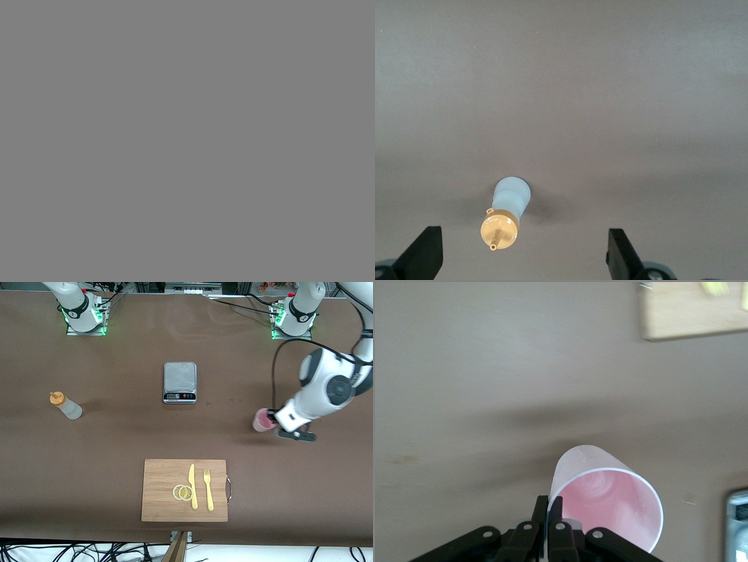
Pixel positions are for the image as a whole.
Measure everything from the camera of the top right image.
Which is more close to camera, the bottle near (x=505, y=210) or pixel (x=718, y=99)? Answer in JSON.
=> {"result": "bottle near (x=505, y=210)"}
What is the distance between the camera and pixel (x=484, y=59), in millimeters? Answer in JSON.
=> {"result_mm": 511}
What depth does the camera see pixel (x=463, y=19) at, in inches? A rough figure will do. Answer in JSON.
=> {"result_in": 20}
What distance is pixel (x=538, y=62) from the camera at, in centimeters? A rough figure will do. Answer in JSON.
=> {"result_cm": 52}
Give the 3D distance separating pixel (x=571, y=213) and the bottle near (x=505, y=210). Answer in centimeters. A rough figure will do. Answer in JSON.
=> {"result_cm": 19}
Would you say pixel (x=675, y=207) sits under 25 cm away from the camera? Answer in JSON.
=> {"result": false}
